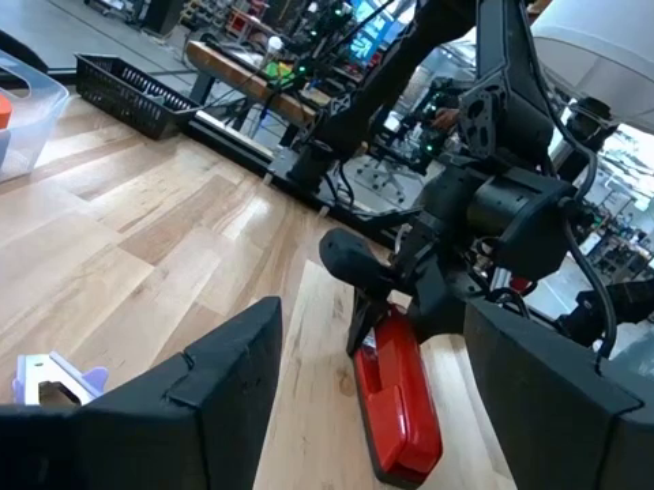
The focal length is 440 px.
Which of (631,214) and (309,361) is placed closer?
(309,361)

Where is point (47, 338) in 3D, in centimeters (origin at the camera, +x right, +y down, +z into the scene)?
(-17.8, 5.9, 28.1)

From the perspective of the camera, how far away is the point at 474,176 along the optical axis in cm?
37.8

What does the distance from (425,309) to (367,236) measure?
1.398 ft

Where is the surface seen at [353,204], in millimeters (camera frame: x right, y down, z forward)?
(48, -73, 805)

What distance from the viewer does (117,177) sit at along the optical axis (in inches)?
19.67

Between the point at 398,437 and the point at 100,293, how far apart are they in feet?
0.820

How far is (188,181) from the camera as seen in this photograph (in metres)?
0.591

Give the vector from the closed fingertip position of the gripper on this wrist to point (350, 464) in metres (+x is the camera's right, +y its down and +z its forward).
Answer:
(0.005, 0.143, 0.214)

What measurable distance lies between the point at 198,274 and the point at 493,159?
28.7cm

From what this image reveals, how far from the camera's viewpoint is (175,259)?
0.426m

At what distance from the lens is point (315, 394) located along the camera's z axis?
37.0 cm

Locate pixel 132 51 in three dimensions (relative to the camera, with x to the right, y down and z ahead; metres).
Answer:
(-1.778, -1.777, 4.060)

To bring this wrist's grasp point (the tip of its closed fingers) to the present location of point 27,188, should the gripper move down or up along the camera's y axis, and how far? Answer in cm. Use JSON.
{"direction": "up", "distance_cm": 7.1}

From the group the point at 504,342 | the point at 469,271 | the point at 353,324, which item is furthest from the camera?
the point at 353,324

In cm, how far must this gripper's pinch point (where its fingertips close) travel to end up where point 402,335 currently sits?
30.4

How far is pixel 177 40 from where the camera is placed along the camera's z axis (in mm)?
4555

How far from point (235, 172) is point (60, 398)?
1.693 feet

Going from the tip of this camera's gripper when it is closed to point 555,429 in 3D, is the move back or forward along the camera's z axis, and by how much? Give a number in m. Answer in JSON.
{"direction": "back", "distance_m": 0.039}

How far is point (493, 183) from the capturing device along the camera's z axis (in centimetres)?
35.4

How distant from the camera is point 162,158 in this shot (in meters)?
0.610

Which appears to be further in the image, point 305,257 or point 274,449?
point 305,257

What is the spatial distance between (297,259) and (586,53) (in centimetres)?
41.8

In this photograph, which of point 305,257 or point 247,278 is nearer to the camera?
point 247,278

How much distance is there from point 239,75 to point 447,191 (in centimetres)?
140.7

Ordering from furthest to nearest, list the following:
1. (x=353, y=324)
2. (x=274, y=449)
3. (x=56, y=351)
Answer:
(x=353, y=324) → (x=274, y=449) → (x=56, y=351)

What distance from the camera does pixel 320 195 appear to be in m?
0.761
